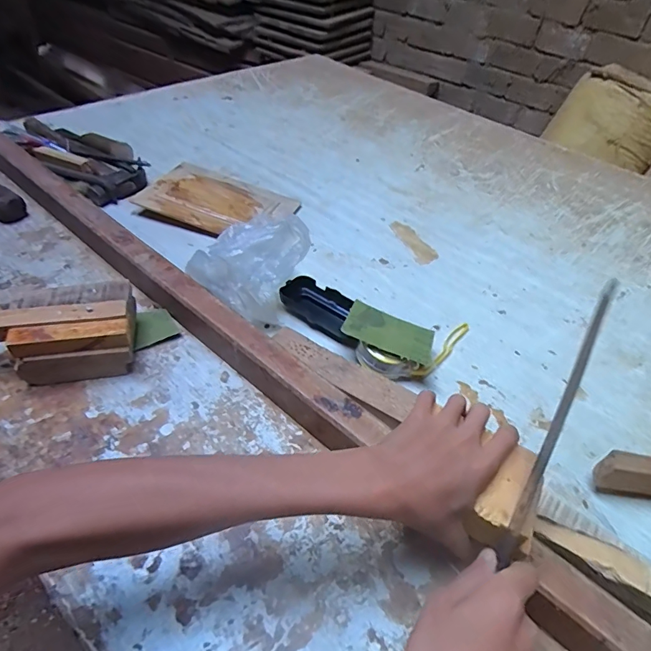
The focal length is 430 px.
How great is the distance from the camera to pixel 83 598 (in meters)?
0.317

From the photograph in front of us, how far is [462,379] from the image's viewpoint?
0.501 m

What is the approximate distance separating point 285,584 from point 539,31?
200.6 centimetres

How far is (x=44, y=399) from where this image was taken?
438 mm

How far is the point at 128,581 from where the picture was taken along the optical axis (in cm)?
32.7

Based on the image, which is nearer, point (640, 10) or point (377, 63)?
point (640, 10)

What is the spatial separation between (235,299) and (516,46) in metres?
1.802

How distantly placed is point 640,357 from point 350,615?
0.485 m

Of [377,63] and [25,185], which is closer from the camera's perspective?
[25,185]

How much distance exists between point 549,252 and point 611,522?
45.0cm

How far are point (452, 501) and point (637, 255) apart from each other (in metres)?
0.662

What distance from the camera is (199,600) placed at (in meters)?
0.320

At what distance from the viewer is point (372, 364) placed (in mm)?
478

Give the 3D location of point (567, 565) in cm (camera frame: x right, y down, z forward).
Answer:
(17.9, 17.8, 31.4)

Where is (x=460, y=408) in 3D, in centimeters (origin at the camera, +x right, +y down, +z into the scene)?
(10.9, 6.7, 34.7)

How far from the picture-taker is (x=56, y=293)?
1.504 feet

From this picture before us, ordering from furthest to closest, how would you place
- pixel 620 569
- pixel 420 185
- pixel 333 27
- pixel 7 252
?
pixel 333 27, pixel 420 185, pixel 7 252, pixel 620 569

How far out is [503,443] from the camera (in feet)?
1.072

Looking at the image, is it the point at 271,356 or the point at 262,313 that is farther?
the point at 262,313

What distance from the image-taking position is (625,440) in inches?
18.03

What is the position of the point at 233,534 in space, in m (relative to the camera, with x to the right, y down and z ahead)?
(-0.076, 0.174, 0.357)

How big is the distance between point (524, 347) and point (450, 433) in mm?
284

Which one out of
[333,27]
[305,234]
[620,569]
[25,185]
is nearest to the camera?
[620,569]
